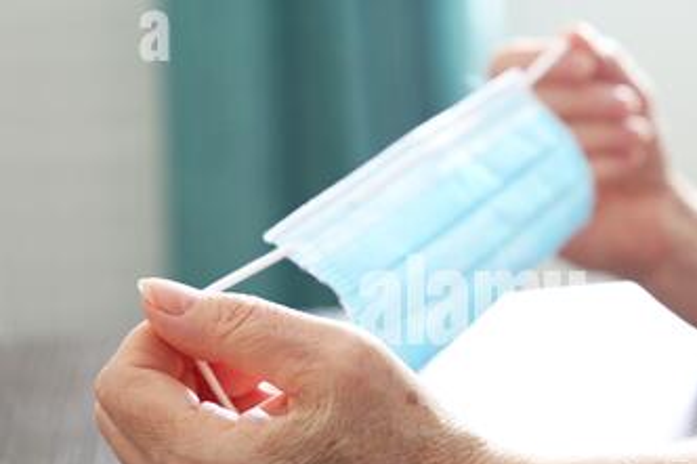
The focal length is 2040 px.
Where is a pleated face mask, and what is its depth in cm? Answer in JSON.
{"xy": [441, 217], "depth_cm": 80.2}
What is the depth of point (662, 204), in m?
1.032
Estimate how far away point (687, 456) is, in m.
0.648
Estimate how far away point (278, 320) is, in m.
0.588
